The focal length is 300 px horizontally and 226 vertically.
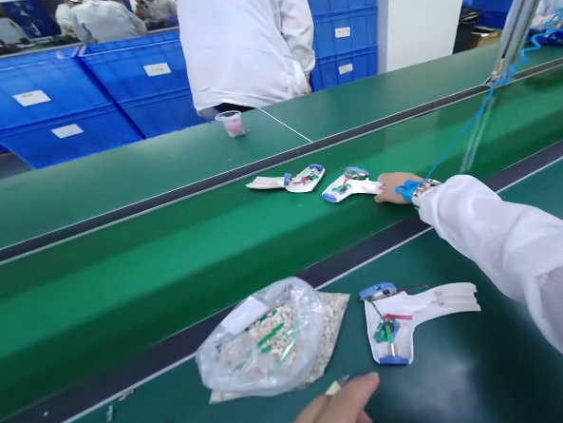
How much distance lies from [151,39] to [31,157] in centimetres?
104.0

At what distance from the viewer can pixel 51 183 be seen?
0.830 metres

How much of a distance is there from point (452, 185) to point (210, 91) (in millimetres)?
1000

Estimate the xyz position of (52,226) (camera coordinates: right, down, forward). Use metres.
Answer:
(-0.419, 0.028, 0.646)

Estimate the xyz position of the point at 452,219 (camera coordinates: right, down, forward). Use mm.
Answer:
(196, 12, 325)

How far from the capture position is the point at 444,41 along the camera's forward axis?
190.6cm

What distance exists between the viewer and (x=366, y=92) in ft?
3.941

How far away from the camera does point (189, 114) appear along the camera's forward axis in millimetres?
1670

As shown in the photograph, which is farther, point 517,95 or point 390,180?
point 517,95

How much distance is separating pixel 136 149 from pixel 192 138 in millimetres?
172

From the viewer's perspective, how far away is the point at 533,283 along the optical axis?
8.60 inches

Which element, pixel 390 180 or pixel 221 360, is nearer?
pixel 221 360

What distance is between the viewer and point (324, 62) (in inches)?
65.34

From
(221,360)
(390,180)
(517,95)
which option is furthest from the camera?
(517,95)

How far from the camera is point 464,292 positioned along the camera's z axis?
36.6 centimetres

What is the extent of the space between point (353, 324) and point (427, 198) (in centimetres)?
22.5

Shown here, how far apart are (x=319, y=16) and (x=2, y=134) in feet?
5.786

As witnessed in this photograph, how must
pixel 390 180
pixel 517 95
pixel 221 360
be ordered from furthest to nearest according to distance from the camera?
1. pixel 517 95
2. pixel 390 180
3. pixel 221 360

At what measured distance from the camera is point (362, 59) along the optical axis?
5.710ft

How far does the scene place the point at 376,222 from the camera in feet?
1.612

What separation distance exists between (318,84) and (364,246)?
72.82 inches

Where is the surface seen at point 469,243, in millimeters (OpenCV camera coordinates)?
(197, 44, 299)
